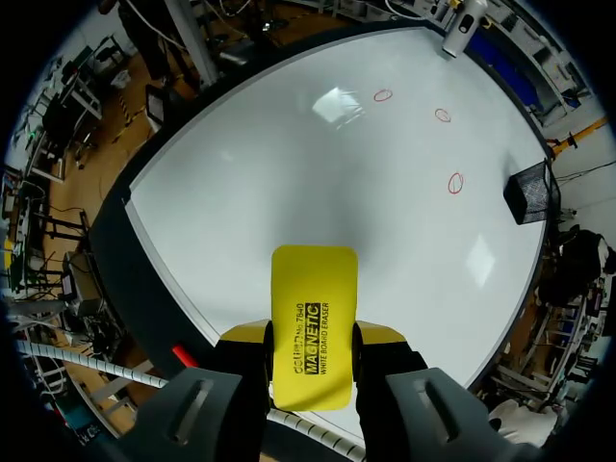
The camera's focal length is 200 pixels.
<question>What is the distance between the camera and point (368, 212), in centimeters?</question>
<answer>Looks like 20.8 centimeters.</answer>
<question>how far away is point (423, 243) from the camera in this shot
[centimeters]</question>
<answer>The camera is 20.8 centimeters from point (423, 243).</answer>
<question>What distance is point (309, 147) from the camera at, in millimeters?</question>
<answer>It's about 214 millimeters away.</answer>
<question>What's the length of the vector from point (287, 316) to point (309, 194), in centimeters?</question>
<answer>Roughly 14.0 centimeters.</answer>
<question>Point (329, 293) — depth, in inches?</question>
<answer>The depth is 3.8 inches.</answer>
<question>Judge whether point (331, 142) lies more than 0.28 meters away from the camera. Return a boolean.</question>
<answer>false</answer>
